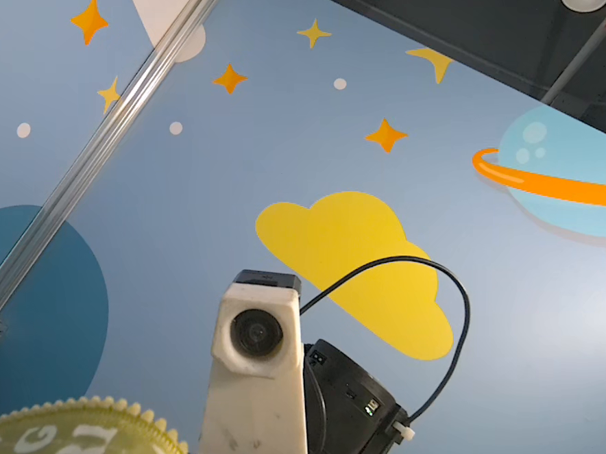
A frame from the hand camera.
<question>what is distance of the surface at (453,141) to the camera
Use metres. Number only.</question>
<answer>0.767</answer>
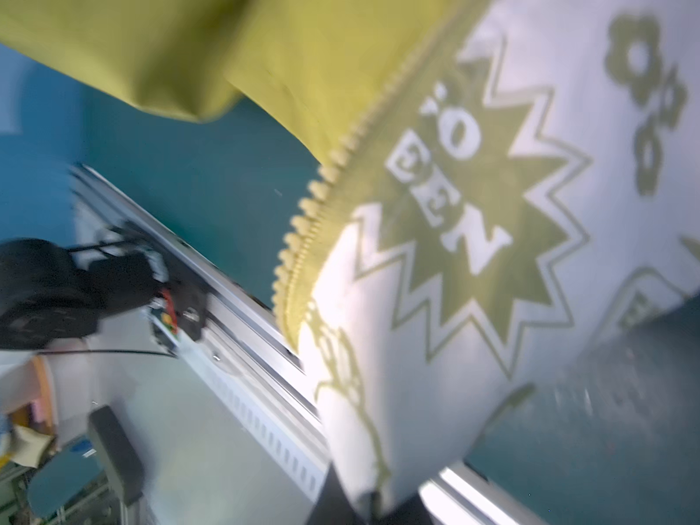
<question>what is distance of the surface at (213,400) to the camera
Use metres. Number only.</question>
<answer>0.363</answer>
